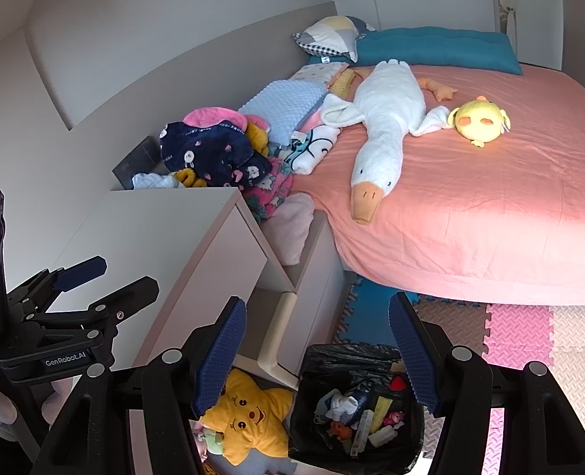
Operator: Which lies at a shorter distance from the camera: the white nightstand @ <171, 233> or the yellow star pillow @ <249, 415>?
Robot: Should be the white nightstand.
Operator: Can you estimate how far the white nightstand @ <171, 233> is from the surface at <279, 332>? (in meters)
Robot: Best guess: 0.328m.
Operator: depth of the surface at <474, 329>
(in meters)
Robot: Around 0.788m.
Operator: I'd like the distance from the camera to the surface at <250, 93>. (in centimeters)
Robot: It's roughly 115.5cm from the lens.
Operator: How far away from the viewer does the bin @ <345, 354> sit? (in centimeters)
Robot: 74.8cm.
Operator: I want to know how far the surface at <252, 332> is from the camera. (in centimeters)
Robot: The depth is 62.1cm.
